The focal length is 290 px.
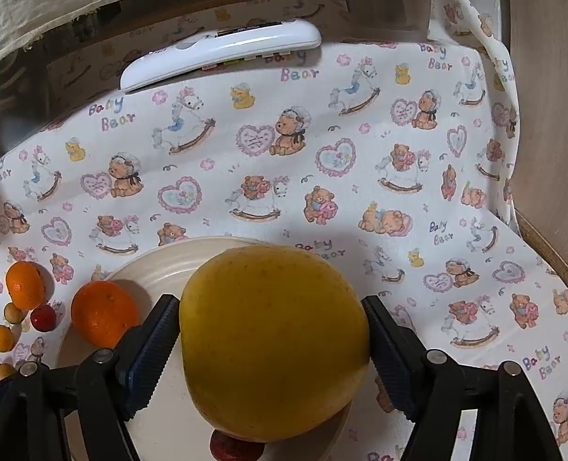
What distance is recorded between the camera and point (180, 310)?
0.10 meters

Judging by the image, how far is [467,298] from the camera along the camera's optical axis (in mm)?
186

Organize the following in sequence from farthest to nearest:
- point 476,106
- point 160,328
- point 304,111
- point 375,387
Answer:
point 476,106, point 304,111, point 375,387, point 160,328

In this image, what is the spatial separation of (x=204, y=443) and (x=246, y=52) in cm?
23.2

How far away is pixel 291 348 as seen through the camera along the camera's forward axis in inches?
3.19

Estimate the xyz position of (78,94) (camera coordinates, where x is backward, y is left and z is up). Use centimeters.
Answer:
(-21.3, 21.2, 14.1)

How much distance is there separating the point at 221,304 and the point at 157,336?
24mm

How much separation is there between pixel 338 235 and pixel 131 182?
0.18m

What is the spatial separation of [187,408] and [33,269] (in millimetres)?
213

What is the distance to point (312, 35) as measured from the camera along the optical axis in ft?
0.49

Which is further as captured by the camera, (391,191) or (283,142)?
(391,191)

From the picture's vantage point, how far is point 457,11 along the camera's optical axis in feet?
0.58

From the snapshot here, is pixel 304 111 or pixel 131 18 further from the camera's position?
pixel 131 18

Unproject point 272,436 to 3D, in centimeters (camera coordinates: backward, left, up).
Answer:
(-8.3, 0.3, -7.4)

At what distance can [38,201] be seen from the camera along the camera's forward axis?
17.8 cm

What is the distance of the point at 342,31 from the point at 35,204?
13.27 inches

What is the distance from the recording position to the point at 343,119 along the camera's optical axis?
0.686 ft

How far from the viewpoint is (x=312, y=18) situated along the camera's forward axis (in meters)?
0.24

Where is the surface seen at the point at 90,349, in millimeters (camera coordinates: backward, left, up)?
(-159, 139, -88)

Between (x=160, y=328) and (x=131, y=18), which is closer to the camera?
(x=160, y=328)

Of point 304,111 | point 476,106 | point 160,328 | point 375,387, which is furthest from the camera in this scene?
point 476,106

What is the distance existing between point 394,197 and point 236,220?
0.14 metres

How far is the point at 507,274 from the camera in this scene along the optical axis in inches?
7.57
